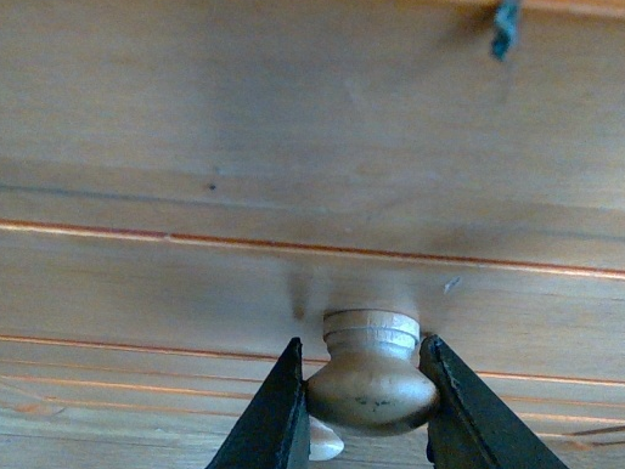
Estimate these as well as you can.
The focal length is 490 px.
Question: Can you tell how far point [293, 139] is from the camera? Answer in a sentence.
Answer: Relative to the camera, point [293, 139] sits at a depth of 4.7 cm.

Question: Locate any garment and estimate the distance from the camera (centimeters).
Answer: I can't see the garment here.

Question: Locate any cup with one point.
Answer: I can't tell, because I don't see any cup.

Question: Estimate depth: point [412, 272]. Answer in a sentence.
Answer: The depth of point [412, 272] is 6.9 cm.

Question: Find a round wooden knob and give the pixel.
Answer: [370, 383]

